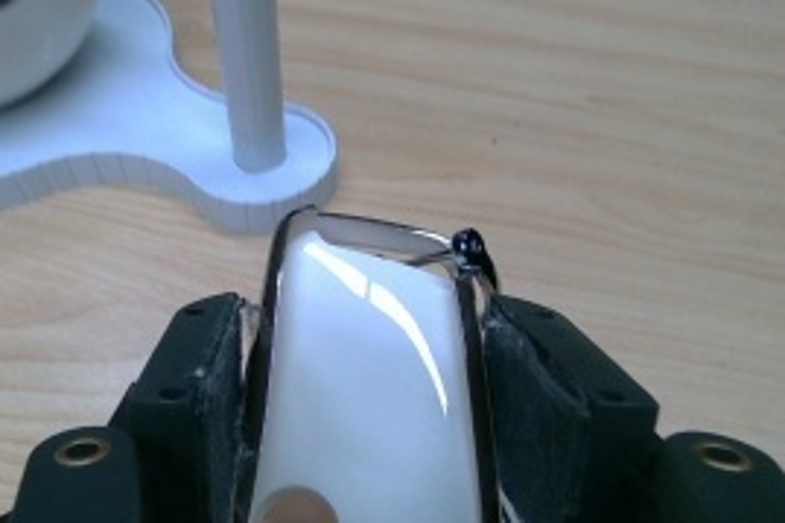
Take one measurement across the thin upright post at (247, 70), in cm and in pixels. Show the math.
Real size ≈ 1.8 cm
Edges: (224, 74), (279, 66)
Size in pixels = √((279 − 224)² + (74 − 66)²) = 56 px
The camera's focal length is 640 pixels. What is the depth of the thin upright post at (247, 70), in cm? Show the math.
Distance = focal length × real size / size in pixels = 640 × 1.8 / 56 = 20.6 cm
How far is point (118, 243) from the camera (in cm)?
23.6
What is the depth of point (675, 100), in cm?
27.1
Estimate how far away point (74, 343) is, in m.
0.211
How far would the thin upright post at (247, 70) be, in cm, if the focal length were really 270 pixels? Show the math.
Distance = focal length × real size / size in pixels = 270 × 1.8 / 56 = 8.7 cm
